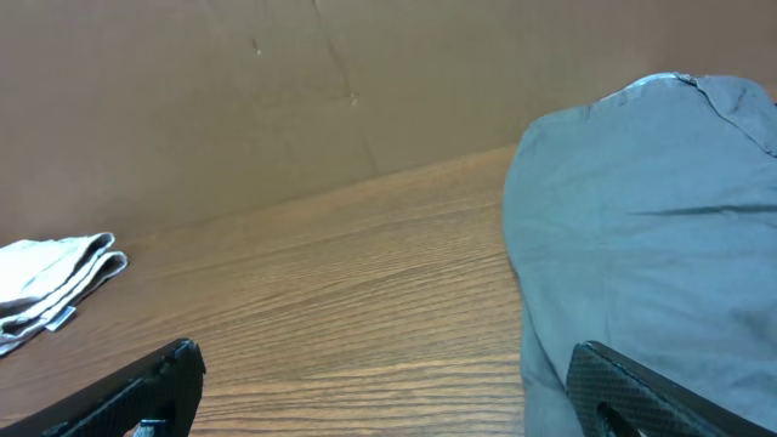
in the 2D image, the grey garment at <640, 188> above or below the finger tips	Above.
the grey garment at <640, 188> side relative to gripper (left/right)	Right.
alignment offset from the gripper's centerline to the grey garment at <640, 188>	9.0 in right, then 2.0 in down.
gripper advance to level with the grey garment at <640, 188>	10.3 in.
